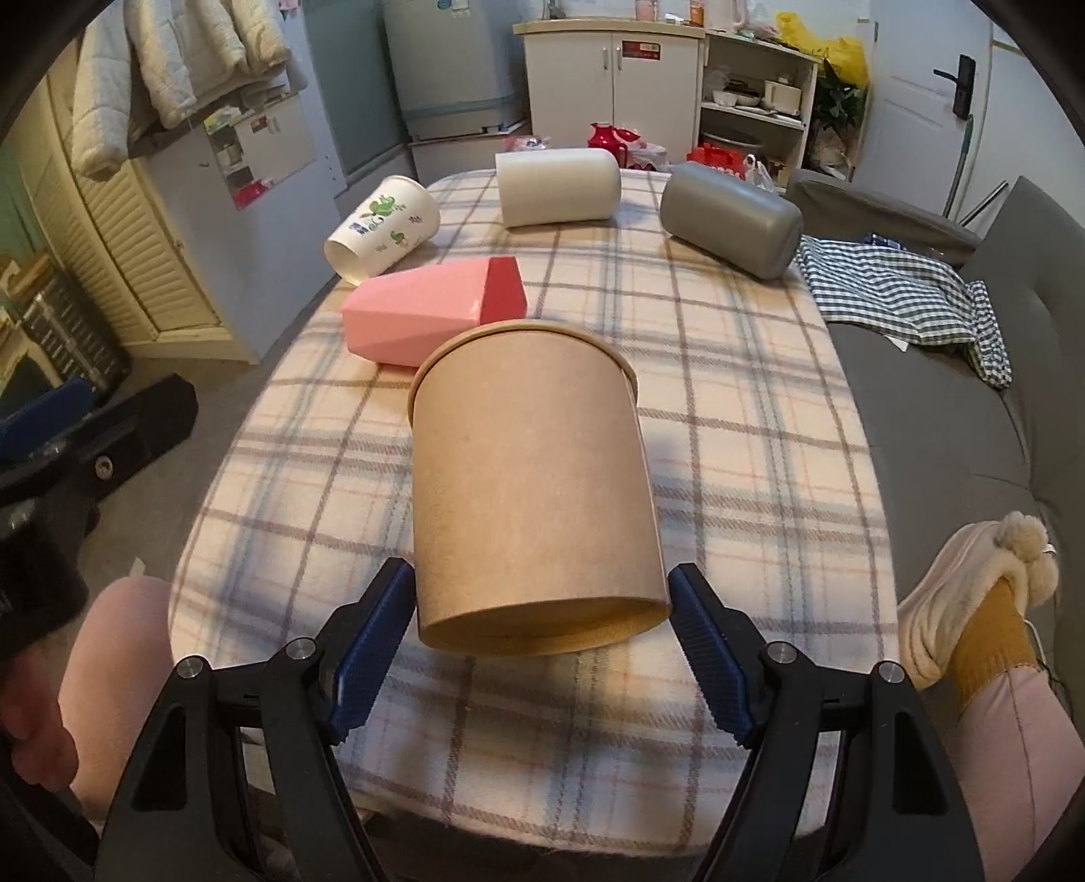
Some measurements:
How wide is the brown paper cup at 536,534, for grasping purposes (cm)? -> 6.7 cm
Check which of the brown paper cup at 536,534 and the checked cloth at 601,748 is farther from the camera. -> The checked cloth is deeper.
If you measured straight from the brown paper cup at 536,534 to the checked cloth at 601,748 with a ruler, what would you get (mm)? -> roughly 104 mm
